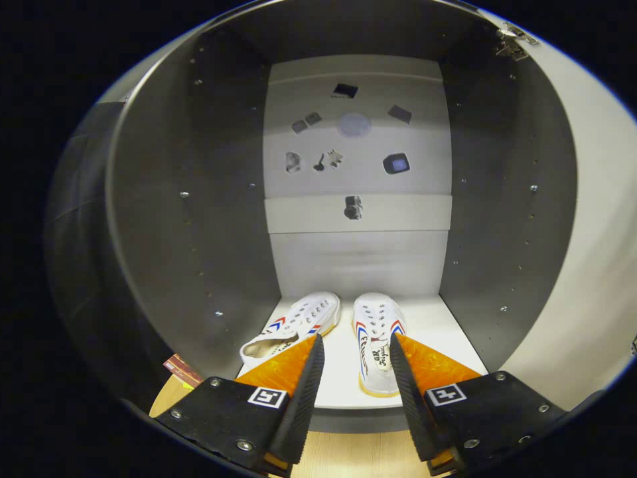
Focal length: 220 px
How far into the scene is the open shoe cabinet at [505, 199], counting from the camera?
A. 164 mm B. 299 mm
A
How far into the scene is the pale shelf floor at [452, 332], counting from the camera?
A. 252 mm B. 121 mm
A
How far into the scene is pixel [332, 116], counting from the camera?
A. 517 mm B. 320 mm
B
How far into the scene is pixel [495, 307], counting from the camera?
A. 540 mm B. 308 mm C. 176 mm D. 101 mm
C
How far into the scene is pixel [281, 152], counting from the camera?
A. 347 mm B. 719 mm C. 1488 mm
A
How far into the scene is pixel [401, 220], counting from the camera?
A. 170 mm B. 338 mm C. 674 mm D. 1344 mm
B
